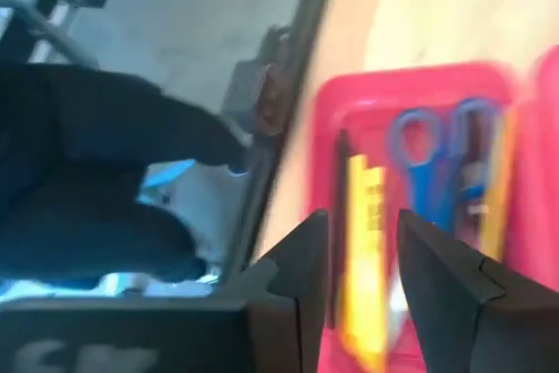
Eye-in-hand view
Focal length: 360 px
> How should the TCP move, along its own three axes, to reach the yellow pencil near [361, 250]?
0.011 m to the right; 0.075 m down; 0.109 m forward
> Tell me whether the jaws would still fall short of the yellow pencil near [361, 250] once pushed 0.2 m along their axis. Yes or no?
No
